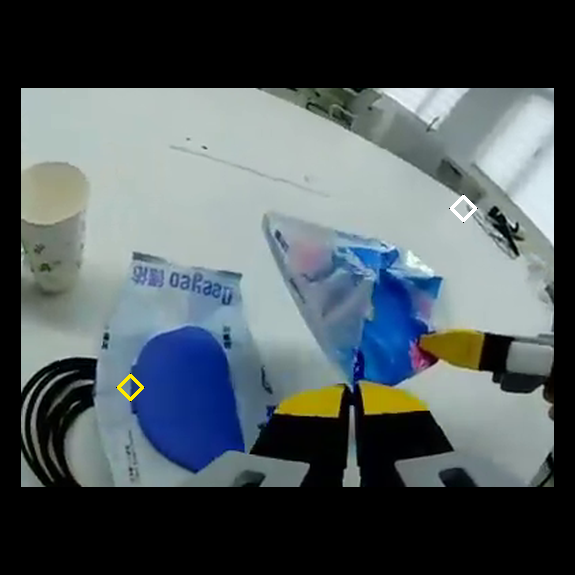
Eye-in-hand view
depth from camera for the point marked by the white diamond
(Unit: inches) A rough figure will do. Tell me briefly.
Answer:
About 44 inches.
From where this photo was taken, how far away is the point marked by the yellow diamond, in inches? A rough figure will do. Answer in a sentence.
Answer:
The point marked by the yellow diamond sits about 6 inches away.
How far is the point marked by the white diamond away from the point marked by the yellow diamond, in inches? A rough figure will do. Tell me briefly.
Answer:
Estimated: 54 inches.
